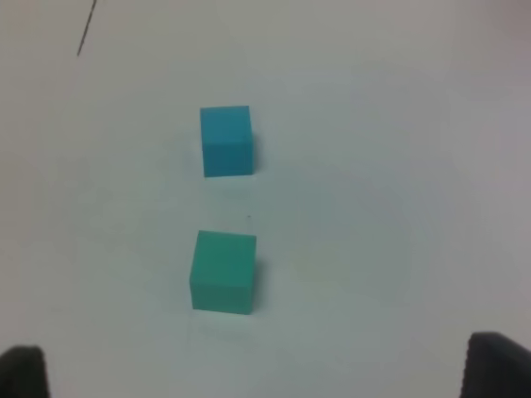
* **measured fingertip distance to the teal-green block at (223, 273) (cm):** 24.1
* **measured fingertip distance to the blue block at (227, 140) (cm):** 32.8
